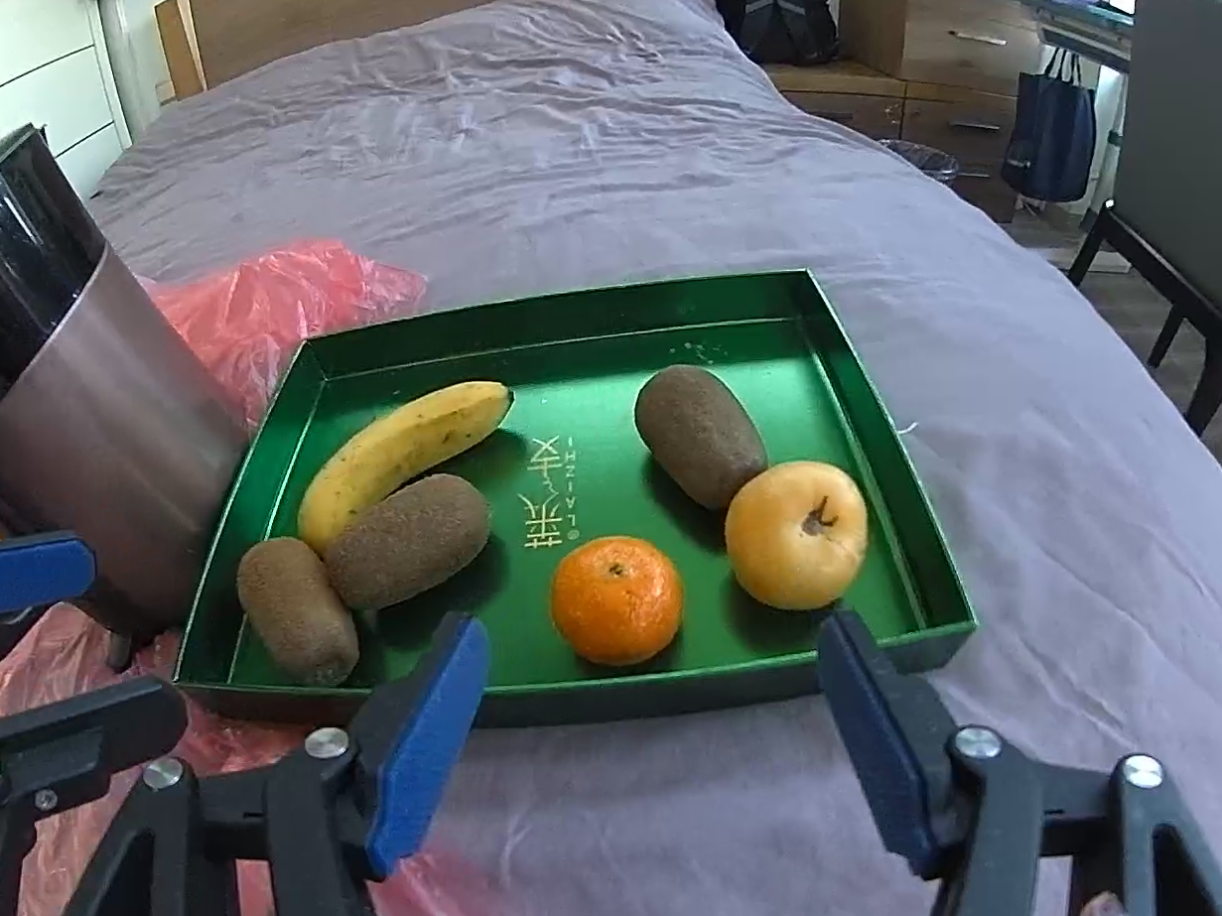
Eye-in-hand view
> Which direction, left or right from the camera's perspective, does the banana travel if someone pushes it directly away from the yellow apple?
Left.
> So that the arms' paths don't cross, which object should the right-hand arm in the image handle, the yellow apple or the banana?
The yellow apple.
